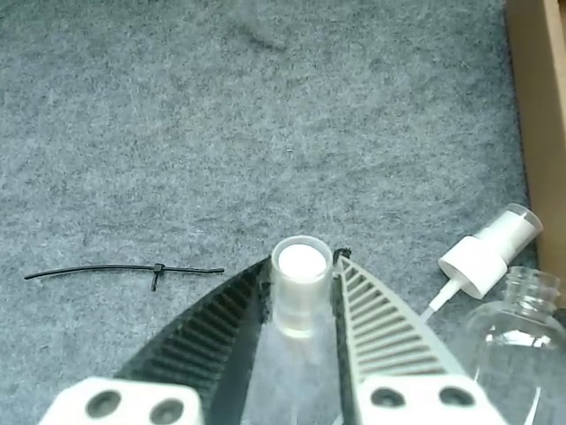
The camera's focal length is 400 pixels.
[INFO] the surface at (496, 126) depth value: 7.7 in.
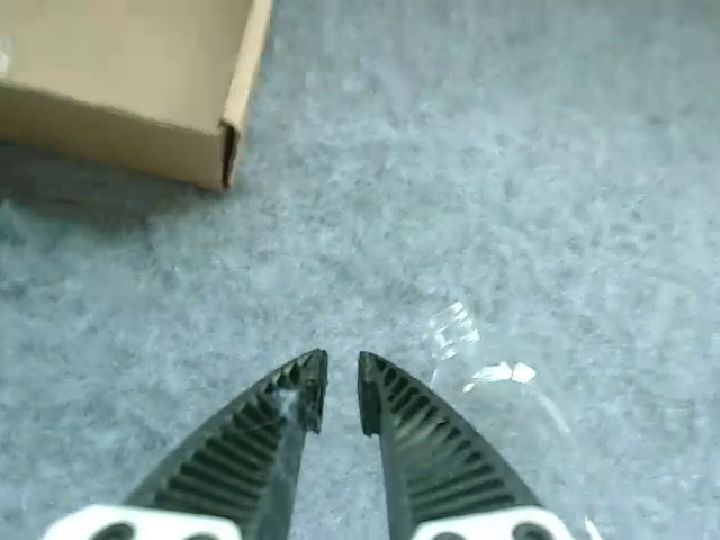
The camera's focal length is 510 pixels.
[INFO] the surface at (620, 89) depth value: 10.3 in.
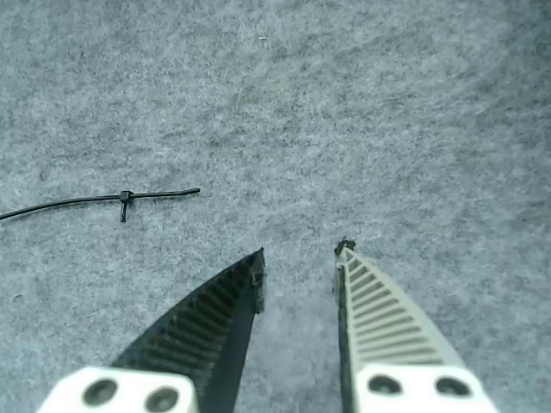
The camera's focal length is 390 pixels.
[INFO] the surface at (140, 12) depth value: 7.0 in.
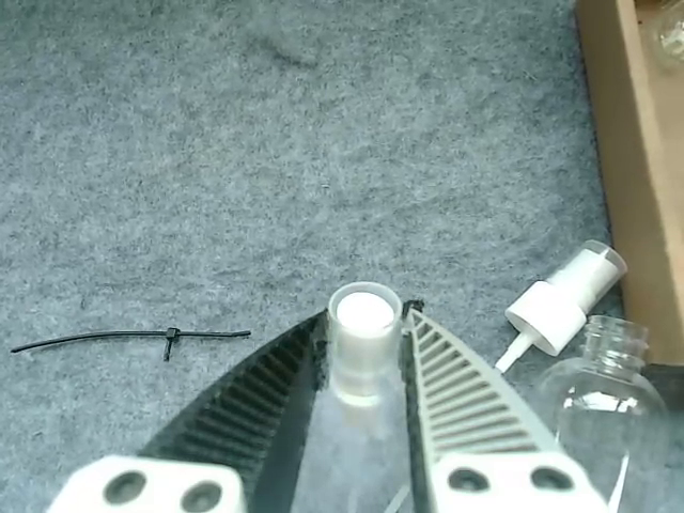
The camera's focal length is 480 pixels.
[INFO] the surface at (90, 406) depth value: 8.2 in.
